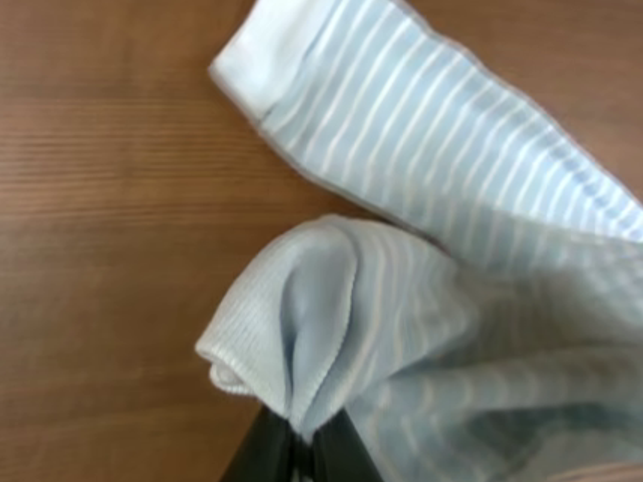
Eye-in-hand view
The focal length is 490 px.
**Question:** Point <116, 72> — depth? Tell me briefly.
**Answer:** Maybe 8 inches.

**Question:** Quick one: depth of point <17, 174>? Answer in a sentence.
**Answer:** Its depth is about 7 inches.

**Question:** What is the distance between the camera and point <280, 60>? Tell me briefly.
**Answer:** Close to 8 inches.

**Question:** How far is point <353, 27> from me, looking through this camera? Answer in a sentence.
**Answer:** Point <353, 27> sits about 8 inches away.

**Question:** So how far away from us is point <212, 415> in this picture? Answer in a sentence.
**Answer:** It's 8 inches away.

